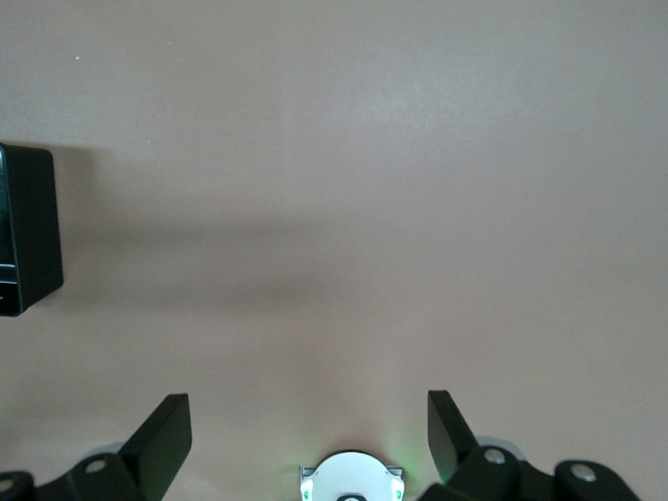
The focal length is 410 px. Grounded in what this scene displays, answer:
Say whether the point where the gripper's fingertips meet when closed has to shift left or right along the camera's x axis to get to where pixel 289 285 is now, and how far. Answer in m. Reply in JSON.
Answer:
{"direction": "left", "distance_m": 0.065}

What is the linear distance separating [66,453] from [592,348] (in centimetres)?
95.1

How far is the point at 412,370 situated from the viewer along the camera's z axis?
67.9 centimetres

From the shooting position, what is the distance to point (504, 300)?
25.34 inches

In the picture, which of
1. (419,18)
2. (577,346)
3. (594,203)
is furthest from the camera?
(577,346)

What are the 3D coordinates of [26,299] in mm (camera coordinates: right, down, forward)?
(-428, 65, 552)

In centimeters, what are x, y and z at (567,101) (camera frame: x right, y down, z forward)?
(32.8, -21.4, 57.0)

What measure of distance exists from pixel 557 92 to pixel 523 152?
0.093 metres

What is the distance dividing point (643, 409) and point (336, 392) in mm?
524

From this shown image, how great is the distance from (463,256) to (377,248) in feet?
0.444

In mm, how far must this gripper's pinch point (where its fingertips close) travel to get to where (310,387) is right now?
559

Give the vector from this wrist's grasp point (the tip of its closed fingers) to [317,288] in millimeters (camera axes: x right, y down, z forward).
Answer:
(-19, -1, 486)

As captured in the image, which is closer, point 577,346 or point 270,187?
point 270,187

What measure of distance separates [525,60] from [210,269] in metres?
0.560

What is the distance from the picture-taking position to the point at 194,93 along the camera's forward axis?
1.915ft

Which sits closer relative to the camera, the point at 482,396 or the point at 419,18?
the point at 419,18

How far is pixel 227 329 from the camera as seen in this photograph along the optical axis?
2.204 ft

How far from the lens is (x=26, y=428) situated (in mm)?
732

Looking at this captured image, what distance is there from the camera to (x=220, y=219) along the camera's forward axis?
2.060 ft

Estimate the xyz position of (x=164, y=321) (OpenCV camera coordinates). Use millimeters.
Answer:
(-288, 117, 672)

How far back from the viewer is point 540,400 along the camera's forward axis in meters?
0.685

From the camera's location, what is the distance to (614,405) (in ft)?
2.238

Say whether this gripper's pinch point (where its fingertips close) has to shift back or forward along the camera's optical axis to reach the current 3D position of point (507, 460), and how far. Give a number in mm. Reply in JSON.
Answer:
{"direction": "back", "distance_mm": 61}

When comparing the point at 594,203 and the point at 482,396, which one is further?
the point at 482,396

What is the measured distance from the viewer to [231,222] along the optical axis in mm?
628

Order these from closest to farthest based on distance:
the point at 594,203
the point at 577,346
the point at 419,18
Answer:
1. the point at 419,18
2. the point at 594,203
3. the point at 577,346

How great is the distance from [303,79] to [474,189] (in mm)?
298
